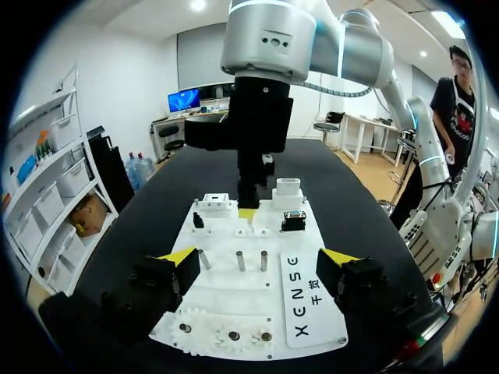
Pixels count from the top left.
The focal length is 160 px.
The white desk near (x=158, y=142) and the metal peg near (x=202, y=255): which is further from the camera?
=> white desk
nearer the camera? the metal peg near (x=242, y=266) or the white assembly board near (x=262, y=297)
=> white assembly board
